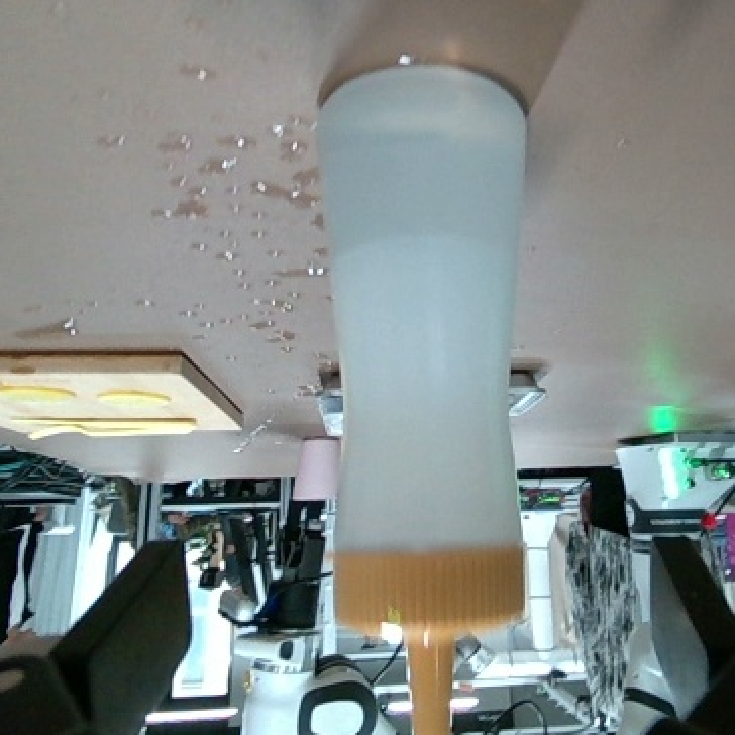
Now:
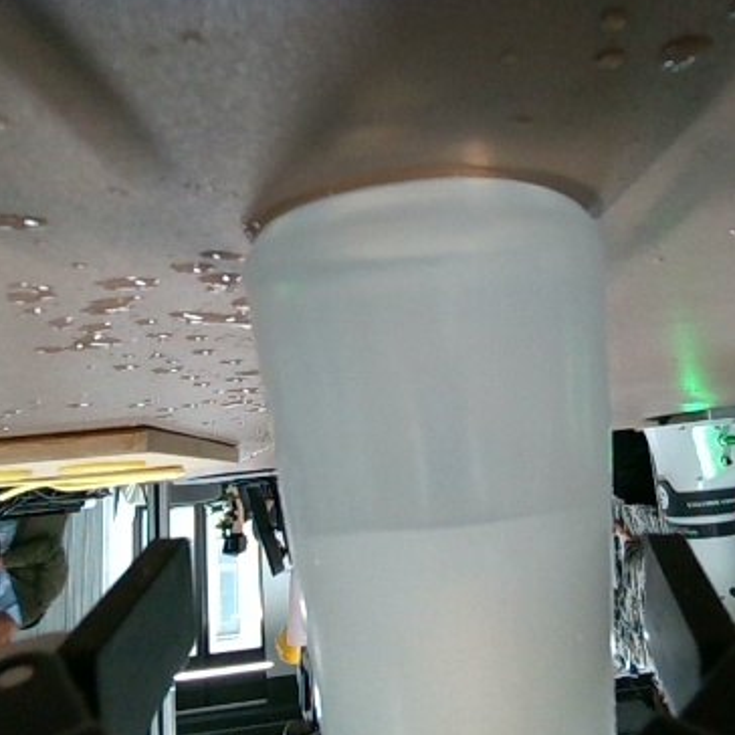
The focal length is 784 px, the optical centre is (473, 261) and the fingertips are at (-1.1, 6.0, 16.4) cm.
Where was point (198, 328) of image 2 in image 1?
[263, 202]
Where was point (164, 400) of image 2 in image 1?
[208, 309]
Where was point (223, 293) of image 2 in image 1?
[289, 164]
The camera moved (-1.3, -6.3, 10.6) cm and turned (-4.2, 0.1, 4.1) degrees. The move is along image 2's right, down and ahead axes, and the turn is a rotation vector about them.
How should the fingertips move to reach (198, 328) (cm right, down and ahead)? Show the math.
Same point in image 1: (263, 202)
Lens distortion: small
Corrected for the turn = (263, 202) rotated by (4.2, -0.1, -4.1) degrees = (254, 159)
Parallax in y = 159 − 328 = -169 px
Pixels from centre = 159 − 261 = -102 px
Depth = (focal length × move down − pixels from centre × move ahead) ÷ parallax = (784 × (-6.3) − (-102) × 10.6) ÷ (-169) = (-4939.2 − (-1081.2)) ÷ (-169) = -3858 ÷ (-169) = 22.8 cm
Right of the camera = (x − centre x) × depth ÷ focal length = (198 − 473) × 22.8 ÷ 784 = -8.0 cm
Down from the camera = (y − centre y) × depth ÷ focal length = (328 − 261) × 22.8 ÷ 784 = 1.9 cm
From the fingertips = (right, down, depth) − fingertips = (-8.0, 1.9, 22.8) − (-1.1, 6.0, 16.4) = (-6.9, -4.1, 6.4) cm
Between the fingers? no
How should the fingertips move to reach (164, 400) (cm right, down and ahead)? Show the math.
Same point in image 1: (208, 309)
Lens distortion: small
Corrected for the turn = (208, 309) rotated by (4.2, -0.1, -4.1) degrees = (209, 270)
Parallax in y = 270 − 400 = -130 px
Pixels from centre = 270 − 261 = 9 px
Depth = (focal length × move down − pixels from centre × move ahead) ÷ parallax = (784 × (-6.3) − 9 × 10.6) ÷ (-130) = (-4939.2 − 95.4) ÷ (-130) = -5034.6 ÷ (-130) = 38.7 cm
Right of the camera = (x − centre x) × depth ÷ focal length = (164 − 473) × 38.7 ÷ 784 = -15.3 cm
Down from the camera = (y − centre y) × depth ÷ focal length = (400 − 261) × 38.7 ÷ 784 = 6.9 cm
From the fingertips = (right, down, depth) − fingertips = (-15.3, 6.9, 38.7) − (-1.1, 6.0, 16.4) = (-14.2, 0.9, 22.3) cm
Between the fingers? no
